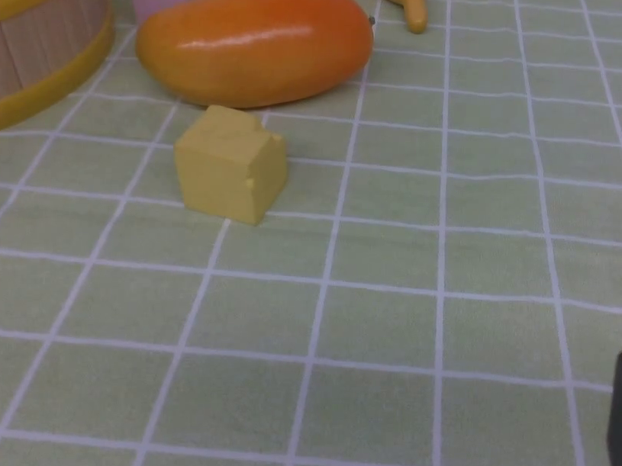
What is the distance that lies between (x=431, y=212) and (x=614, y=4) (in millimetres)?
263

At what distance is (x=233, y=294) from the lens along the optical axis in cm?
29.1

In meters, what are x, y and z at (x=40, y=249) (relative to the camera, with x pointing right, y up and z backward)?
(-0.114, -0.007, -0.313)

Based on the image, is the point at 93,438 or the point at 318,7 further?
the point at 318,7

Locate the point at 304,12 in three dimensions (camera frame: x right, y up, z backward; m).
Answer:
(-0.003, 0.112, -0.356)

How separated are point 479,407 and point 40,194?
221mm

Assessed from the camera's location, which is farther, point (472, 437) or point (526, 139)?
point (526, 139)

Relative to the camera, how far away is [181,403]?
25.6cm

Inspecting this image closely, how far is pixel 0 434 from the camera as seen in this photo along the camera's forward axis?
0.251 meters

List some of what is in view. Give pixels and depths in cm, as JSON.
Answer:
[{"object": "yellow cube", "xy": [231, 164], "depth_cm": 29.6}]

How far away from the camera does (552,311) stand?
278 mm

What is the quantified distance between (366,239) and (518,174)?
0.091 meters

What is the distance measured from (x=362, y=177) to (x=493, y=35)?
6.65 inches

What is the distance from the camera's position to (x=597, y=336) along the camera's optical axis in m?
0.267

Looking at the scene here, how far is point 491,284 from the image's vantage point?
289 millimetres

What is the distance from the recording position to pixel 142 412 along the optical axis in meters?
0.255

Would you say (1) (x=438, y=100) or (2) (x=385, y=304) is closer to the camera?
(2) (x=385, y=304)

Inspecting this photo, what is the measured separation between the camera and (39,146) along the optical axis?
36.2cm
